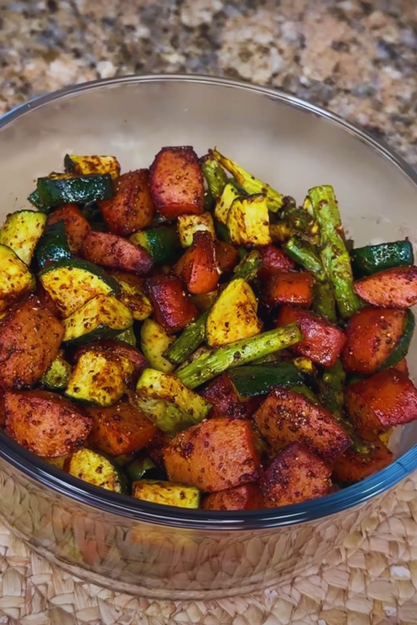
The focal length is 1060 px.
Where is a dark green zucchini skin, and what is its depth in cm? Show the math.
Pixel: (74, 189)
Edge pixels: (37, 192), (112, 186)
Apparent span = √((112 − 37)² + (192 − 186)²) = 75 px
Actual span ≈ 3.0 cm
Distance from the camera = focal length × actual span / apparent span = 1060 × 3.0 / 75 = 42.4 cm
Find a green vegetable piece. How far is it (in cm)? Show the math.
Pixel: (334, 250)
Edge pixels: (320, 186), (349, 316)
Apparent span = √((349 − 320)² + (316 − 186)²) = 133 px
Actual span ≈ 5.4 cm
Distance from the camera = focal length × actual span / apparent span = 1060 × 5.4 / 133 = 43.0 cm
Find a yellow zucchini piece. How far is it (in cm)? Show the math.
Pixel: (76, 283)
Edge pixels: (41, 283), (117, 283)
Apparent span = 117 − 41 = 76 px
Actual span ≈ 2.8 cm
Distance from the camera = focal length × actual span / apparent span = 1060 × 2.8 / 76 = 39.1 cm
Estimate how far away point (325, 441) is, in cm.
36.0
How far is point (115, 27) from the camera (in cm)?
56.2
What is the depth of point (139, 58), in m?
0.56
